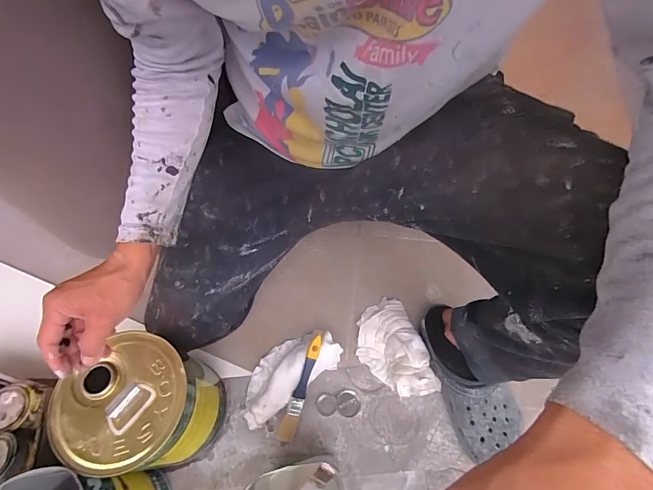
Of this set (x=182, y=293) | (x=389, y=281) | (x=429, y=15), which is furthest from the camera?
(x=389, y=281)

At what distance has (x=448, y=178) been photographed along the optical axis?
14.91 inches

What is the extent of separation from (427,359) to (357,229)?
0.287 meters

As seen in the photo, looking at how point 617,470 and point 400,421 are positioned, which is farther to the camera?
point 400,421

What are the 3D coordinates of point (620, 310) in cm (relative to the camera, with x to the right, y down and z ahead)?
(13.7, 3.0, 17.3)

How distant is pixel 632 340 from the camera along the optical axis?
157 mm

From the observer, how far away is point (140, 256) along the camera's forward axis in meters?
0.394

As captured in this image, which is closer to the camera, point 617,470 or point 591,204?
point 617,470

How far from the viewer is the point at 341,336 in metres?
0.684

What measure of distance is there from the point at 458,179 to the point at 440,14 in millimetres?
178

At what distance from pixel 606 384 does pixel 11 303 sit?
0.962 meters

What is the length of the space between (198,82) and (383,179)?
233 mm

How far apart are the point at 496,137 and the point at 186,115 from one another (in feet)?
1.063

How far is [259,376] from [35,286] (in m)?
0.551

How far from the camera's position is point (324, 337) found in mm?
621

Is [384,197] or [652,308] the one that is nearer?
[652,308]

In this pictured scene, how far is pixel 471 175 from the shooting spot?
0.361m

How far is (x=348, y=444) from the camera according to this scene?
0.601m

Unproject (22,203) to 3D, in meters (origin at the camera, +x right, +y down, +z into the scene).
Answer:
(-0.502, -0.069, 0.613)

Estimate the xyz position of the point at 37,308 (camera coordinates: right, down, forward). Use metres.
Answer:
(-0.612, 0.135, 0.788)

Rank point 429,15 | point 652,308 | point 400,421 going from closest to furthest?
point 652,308
point 429,15
point 400,421

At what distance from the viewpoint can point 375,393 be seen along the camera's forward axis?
63.6 cm

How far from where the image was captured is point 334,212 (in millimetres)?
474
